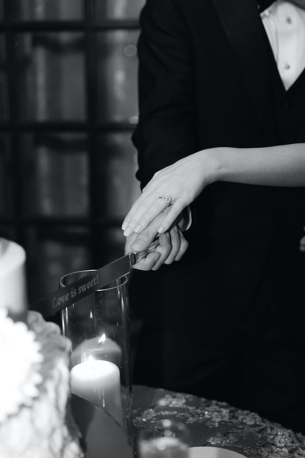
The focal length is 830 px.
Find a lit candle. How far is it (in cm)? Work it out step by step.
Pixel: (99, 385)
Opposite edges: (80, 363), (122, 422)
Span in pixels = √((122 − 80)² + (422 − 363)²) = 72 px
Actual span ≈ 10.8 cm
Distance = focal length × actual span / span in pixels = 830 × 10.8 / 72 = 124.5 cm
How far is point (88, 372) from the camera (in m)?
1.24
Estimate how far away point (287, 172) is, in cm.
175.3
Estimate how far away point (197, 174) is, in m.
1.65
